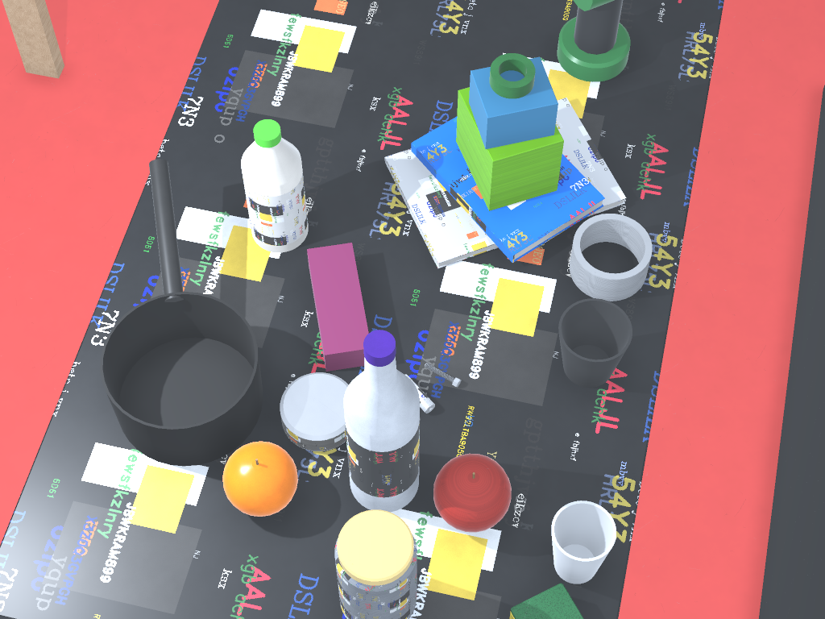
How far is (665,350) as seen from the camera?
282.3 cm

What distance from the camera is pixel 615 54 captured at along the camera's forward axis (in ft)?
6.342

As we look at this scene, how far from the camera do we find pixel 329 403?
167.3cm

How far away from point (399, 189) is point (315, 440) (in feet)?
1.217

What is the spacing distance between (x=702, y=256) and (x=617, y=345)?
1273 millimetres

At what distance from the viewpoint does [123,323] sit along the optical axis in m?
1.664

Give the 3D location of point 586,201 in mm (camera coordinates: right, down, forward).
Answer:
(209, -130, 1822)

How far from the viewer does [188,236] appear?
6.003 ft

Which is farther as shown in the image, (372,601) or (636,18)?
(636,18)

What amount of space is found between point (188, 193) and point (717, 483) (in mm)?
1240

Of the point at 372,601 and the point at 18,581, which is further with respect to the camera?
the point at 18,581

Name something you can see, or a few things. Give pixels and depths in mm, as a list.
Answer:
- jar (376, 567): 1454 mm

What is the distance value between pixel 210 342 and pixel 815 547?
37.21 inches

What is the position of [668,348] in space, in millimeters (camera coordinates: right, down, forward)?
(477, 73, 2825)

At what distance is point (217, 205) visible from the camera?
185.3 cm

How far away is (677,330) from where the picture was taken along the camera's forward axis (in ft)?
9.333

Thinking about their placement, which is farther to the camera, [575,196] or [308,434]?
[575,196]

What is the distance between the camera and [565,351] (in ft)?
5.481
